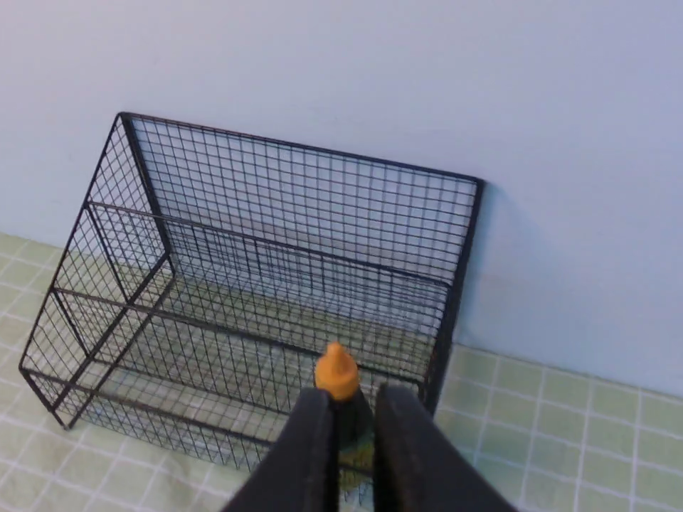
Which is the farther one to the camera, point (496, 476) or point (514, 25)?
point (496, 476)

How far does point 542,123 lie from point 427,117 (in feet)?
0.282

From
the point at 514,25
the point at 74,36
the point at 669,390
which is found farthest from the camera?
the point at 669,390

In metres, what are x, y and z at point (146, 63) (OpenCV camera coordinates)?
(-0.168, -0.166, 0.553)

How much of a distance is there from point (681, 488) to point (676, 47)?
415 millimetres

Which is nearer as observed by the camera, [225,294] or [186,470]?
[186,470]

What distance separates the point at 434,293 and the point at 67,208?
0.434 meters

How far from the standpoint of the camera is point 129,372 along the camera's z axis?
0.694 meters

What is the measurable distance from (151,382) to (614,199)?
486 mm

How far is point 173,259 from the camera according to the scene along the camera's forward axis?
75.9cm

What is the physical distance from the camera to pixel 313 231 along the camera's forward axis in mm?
652

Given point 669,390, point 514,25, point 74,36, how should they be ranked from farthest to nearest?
point 669,390 → point 74,36 → point 514,25

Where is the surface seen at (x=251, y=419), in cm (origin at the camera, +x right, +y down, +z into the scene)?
(-9.3, 16.9, 65.9)

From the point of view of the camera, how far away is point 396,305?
699 millimetres

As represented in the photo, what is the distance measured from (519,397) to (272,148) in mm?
359

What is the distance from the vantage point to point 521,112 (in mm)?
482

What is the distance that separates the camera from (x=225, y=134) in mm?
584

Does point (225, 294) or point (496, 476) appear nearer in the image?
point (496, 476)

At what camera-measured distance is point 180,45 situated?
0.529 m

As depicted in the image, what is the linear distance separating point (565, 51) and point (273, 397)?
1.417ft

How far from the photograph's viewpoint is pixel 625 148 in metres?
0.477

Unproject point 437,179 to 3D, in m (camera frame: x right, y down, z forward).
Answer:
(0.082, -0.065, 0.554)

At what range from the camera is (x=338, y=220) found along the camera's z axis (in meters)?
0.629
